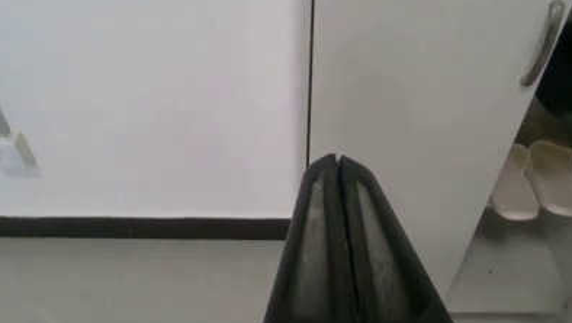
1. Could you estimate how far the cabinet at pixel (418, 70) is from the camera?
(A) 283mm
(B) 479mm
B
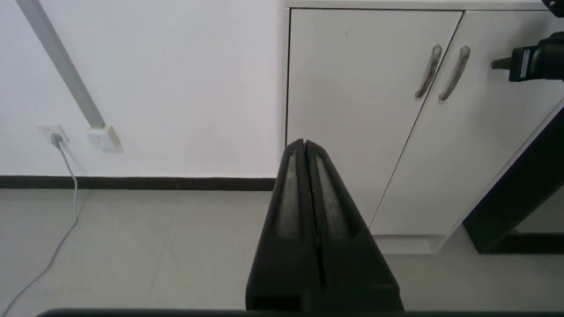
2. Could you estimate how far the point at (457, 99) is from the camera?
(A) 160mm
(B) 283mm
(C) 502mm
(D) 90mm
C
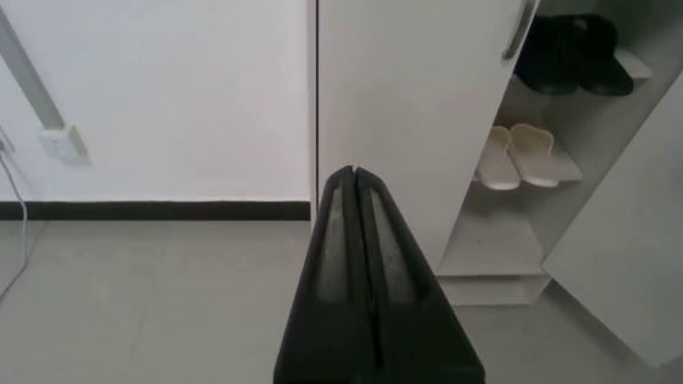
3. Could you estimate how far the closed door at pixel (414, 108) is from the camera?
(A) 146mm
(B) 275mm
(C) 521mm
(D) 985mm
C
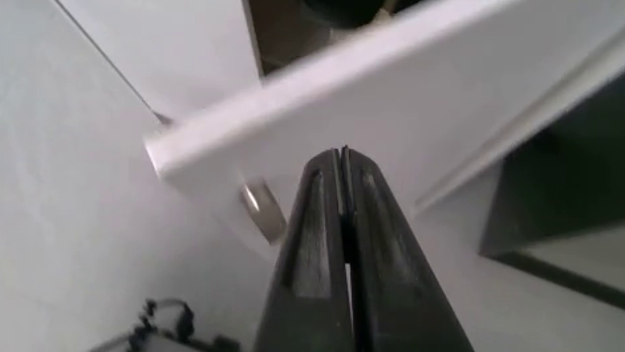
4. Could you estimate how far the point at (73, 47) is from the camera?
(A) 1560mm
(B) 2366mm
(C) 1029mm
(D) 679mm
C
